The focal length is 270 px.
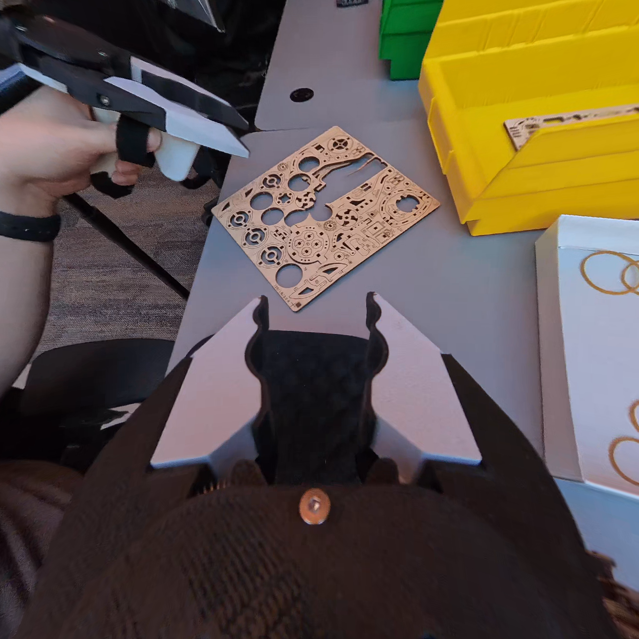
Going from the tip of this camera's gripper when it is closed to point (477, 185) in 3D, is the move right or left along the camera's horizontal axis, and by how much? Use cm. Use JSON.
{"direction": "right", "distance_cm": 12.4}

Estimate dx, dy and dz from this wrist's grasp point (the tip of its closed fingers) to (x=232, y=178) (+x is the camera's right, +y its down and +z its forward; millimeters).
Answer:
(-102, -155, 167)

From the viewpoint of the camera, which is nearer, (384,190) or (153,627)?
(153,627)

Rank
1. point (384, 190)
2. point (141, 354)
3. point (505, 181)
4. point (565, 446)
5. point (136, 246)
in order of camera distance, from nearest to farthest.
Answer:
point (565, 446) < point (505, 181) < point (384, 190) < point (141, 354) < point (136, 246)

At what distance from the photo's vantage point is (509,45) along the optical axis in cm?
26.9

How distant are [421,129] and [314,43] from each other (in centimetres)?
30.0

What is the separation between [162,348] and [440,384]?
0.374 metres

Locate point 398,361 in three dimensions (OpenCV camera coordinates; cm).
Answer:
(2.7, 1.4, 9.0)

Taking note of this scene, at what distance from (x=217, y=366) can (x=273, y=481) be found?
12.2cm

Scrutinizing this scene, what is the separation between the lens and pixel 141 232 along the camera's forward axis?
4.364ft

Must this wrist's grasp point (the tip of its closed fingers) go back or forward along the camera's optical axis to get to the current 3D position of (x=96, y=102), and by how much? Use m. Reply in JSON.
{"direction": "forward", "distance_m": 0.032}

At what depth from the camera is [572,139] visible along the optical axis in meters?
0.156

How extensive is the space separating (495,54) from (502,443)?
389 millimetres

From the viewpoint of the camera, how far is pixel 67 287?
125.9 centimetres

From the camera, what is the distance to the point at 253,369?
0.093 m

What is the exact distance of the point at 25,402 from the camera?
0.363 m

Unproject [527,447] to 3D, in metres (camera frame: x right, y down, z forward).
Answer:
(0.050, 0.031, 0.064)

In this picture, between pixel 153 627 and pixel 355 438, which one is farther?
pixel 355 438

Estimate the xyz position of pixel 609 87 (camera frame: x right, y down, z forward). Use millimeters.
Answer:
(323, -259, 299)

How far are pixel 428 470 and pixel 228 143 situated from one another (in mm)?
269

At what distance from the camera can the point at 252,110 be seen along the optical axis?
0.619 m

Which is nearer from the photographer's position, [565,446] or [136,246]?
[565,446]

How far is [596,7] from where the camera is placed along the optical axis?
0.806 feet

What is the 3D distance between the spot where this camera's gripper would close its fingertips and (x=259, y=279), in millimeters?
122

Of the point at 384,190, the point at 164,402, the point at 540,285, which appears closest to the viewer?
the point at 164,402

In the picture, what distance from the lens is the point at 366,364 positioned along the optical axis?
0.638 feet
